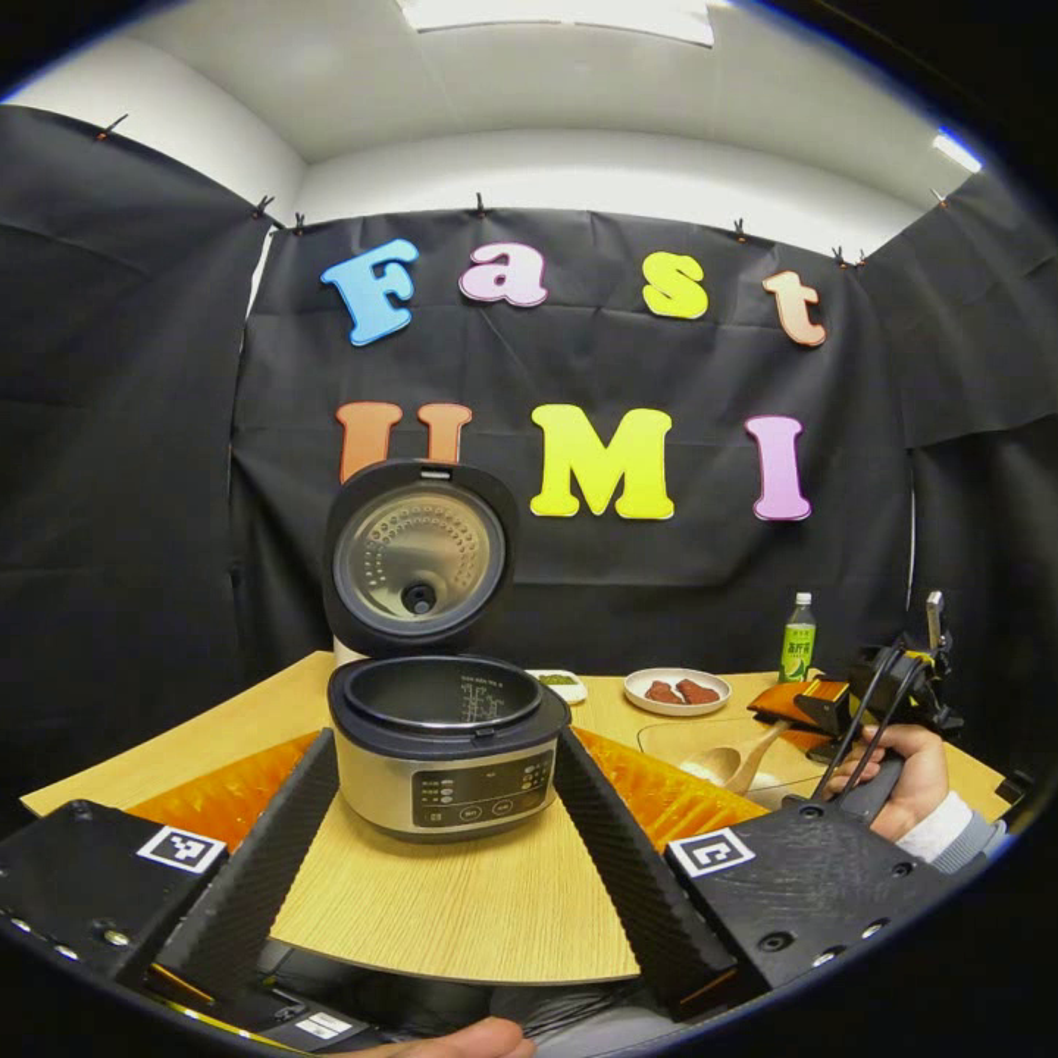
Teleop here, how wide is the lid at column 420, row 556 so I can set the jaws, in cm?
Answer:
The lid at column 420, row 556: about 20.3 centimeters.
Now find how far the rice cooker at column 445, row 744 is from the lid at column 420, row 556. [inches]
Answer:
9.7 inches
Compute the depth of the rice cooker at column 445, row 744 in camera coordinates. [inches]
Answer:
The rice cooker at column 445, row 744 sits about 12.6 inches away.
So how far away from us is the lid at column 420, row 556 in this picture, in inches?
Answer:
That's 20.2 inches.
